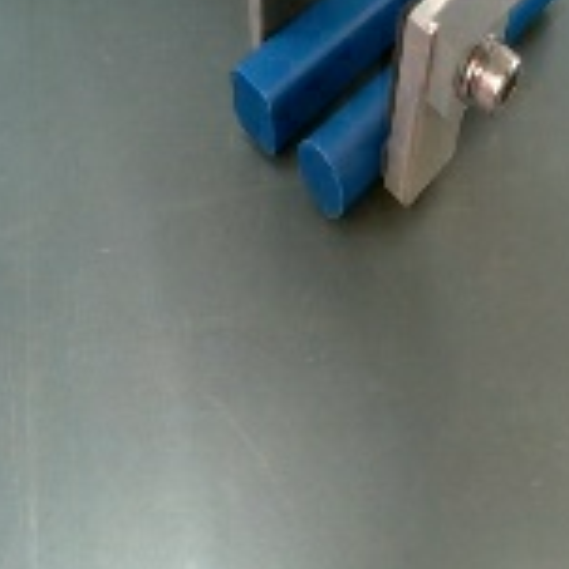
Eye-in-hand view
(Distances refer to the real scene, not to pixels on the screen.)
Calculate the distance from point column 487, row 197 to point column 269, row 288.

6 cm

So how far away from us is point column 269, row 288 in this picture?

13 cm

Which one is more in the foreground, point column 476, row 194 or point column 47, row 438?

point column 47, row 438

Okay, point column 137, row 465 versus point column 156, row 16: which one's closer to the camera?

point column 137, row 465

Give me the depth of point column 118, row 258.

14 cm

